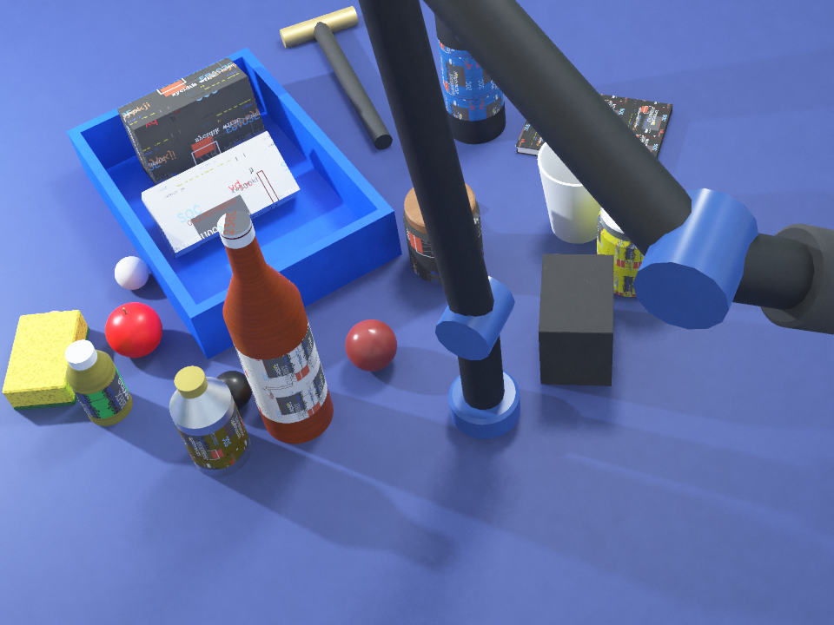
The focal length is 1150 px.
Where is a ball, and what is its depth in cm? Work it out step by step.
Position in the image: (371, 345)
Opposite edges: (370, 319), (370, 371)
Size in the image = 371 - 319 = 52 px
True size ≈ 5.5 cm
Distance from the camera = focal length · true size / size in the image = 1150 · 5.5 / 52 = 121.6 cm
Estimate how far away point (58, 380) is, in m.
1.26
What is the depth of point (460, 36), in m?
0.72
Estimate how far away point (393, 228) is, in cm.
133.2
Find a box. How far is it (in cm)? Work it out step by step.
Position in the image: (219, 192)
Opposite edges: (156, 226), (284, 161)
Size in the image = √((284 - 156)² + (226 - 161)²) = 144 px
True size ≈ 17.4 cm
Distance from the camera = focal length · true size / size in the image = 1150 · 17.4 / 144 = 139.0 cm
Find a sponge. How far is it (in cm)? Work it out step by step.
Position in the image: (43, 360)
Opposite edges: (37, 408), (55, 312)
Size in the image = √((55 - 37)² + (408 - 312)²) = 98 px
True size ≈ 11.5 cm
Distance from the camera = focal length · true size / size in the image = 1150 · 11.5 / 98 = 134.9 cm
